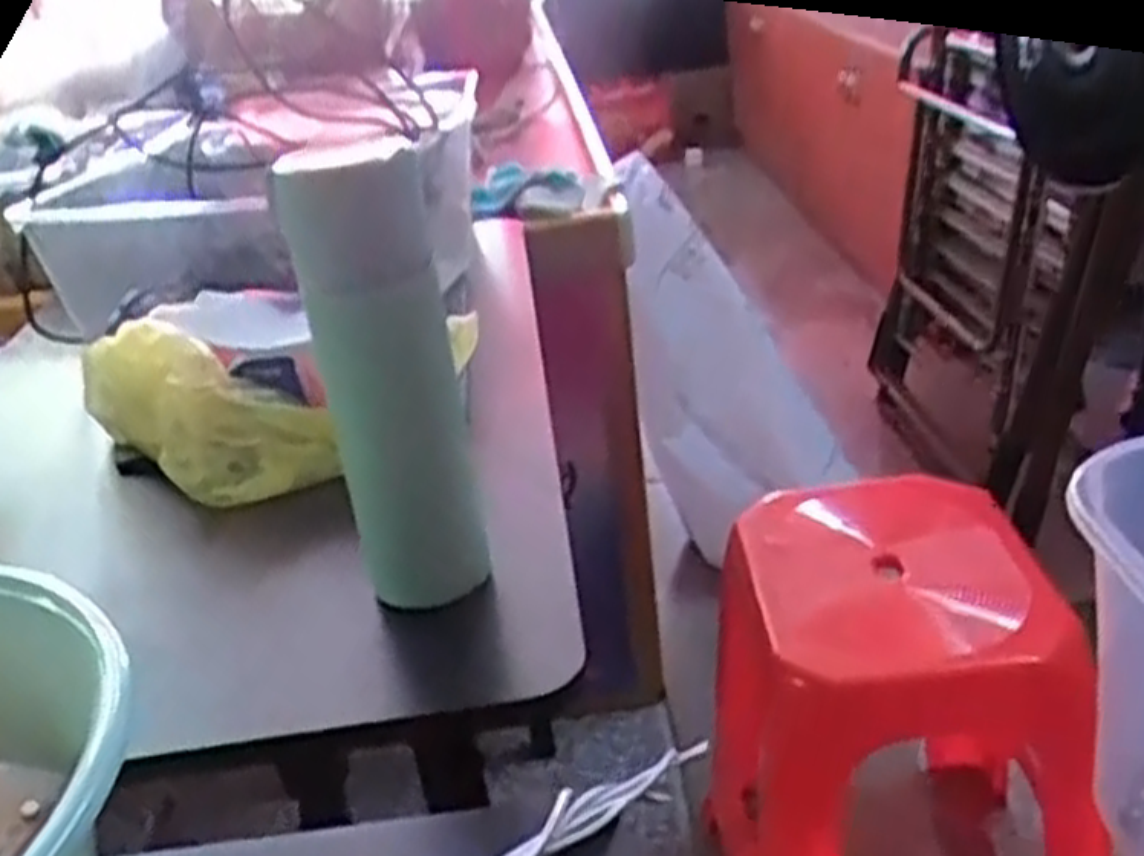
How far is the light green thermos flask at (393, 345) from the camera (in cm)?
59.0
